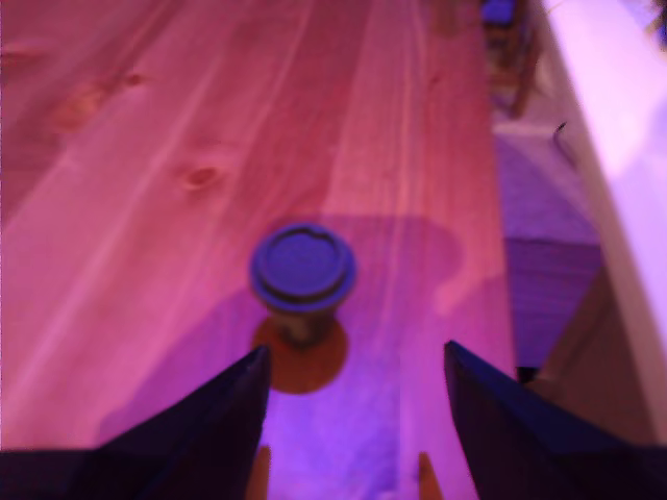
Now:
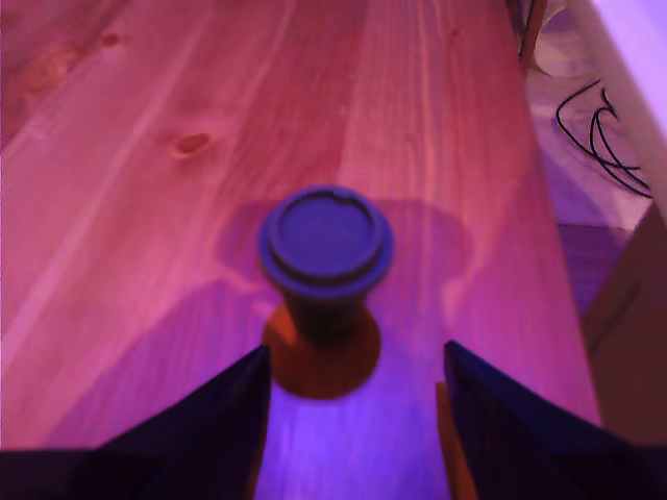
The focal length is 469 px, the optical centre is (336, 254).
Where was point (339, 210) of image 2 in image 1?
[314, 243]
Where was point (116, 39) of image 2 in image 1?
[138, 79]
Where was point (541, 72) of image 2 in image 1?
[542, 94]
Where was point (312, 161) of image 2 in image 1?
[302, 194]
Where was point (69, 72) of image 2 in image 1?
[97, 110]
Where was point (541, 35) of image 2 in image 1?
[544, 57]
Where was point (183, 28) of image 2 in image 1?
[197, 71]
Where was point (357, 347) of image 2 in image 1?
[330, 351]
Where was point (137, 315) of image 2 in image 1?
[152, 320]
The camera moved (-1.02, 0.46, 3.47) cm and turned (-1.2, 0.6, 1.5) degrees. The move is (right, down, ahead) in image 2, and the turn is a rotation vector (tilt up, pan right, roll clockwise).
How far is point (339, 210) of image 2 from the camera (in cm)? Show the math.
In image 1: (314, 243)
Lens distortion: small
Without the rotation = (314, 243) rotated by (1.2, -0.6, -1.5) degrees = (309, 234)
Disparity in x = 309 − 339 = -30 px
Pixels from centre = 309 − 336 = -27 px
Depth = (focal length × move right − pixels from centre × move ahead) / disparity = (469 × (-1.02) − (-27) × 3.47) / (-30) = (-478.38 − (-93.69)) / (-30) = -384.69 / (-30) = 12.8 cm
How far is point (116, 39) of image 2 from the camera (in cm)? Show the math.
In image 1: (138, 79)
Lens distortion: small
Without the rotation = (138, 79) rotated by (1.2, -0.6, -1.5) degrees = (126, 72)
Disparity in y = 72 − 39 = 33 px
Pixels from centre = 72 − 254 = -182 px
Depth = (focal length × move down − pixels from centre × move ahead) / disparity = (469 × 0.46 − (-182) × 3.47) / 33 = (215.74 − (-631.54)) / 33 = 847.28 / 33 = 25.7 cm
